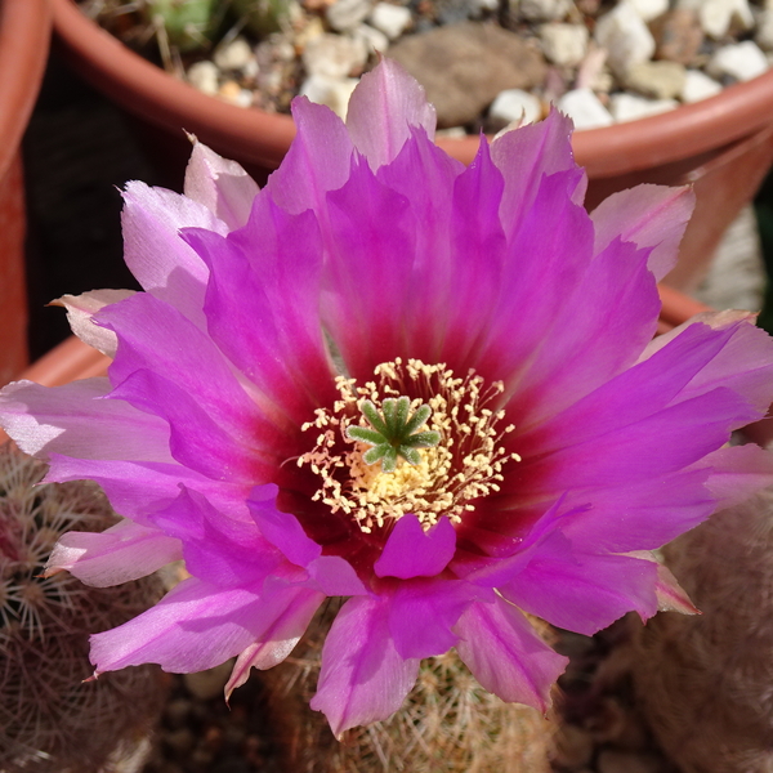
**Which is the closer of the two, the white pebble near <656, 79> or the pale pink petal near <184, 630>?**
the pale pink petal

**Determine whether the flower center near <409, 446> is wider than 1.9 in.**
no

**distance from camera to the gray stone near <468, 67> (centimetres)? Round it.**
25 cm

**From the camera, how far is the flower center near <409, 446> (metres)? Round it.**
0.16 m

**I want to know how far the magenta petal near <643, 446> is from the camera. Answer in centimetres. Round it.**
14 cm

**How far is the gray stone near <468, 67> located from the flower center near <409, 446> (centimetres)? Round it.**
11 cm

